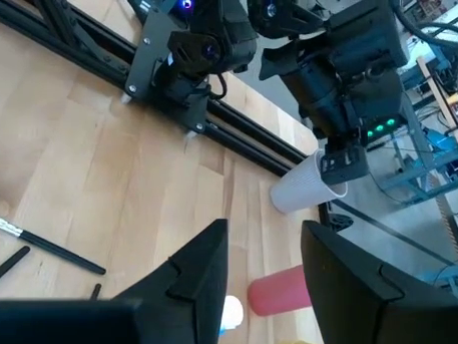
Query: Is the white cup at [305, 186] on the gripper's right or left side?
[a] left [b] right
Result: [b] right
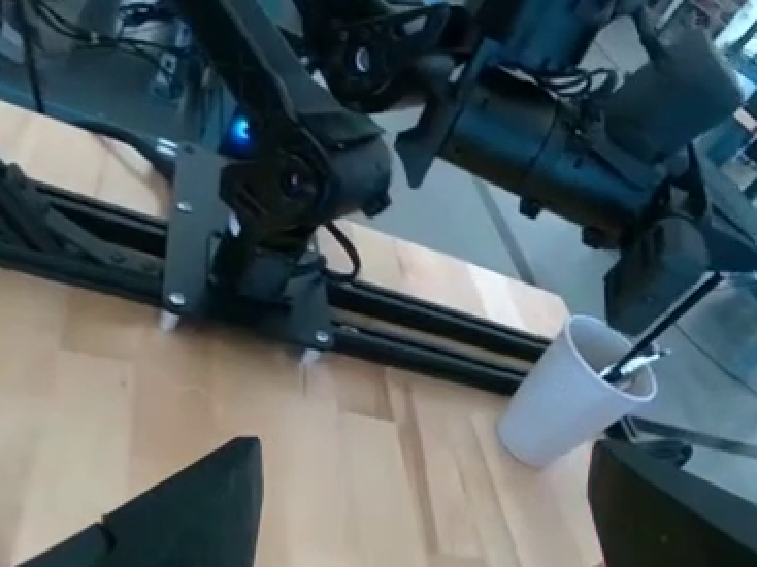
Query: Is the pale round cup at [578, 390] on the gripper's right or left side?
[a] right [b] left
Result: [a] right
